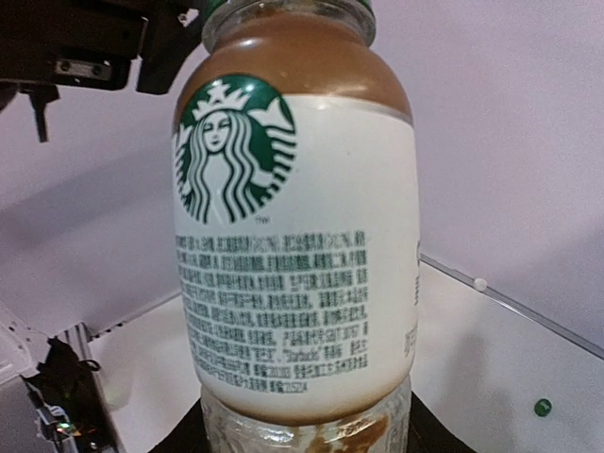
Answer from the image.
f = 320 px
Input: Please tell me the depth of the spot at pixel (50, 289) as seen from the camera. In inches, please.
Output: about 20 inches
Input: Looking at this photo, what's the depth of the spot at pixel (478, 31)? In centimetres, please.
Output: about 44 centimetres
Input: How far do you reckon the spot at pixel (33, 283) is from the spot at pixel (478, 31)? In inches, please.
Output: about 38 inches
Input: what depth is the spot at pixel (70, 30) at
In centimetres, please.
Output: about 11 centimetres
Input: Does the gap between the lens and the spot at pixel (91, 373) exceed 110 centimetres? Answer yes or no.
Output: no
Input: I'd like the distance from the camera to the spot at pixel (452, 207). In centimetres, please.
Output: about 64 centimetres
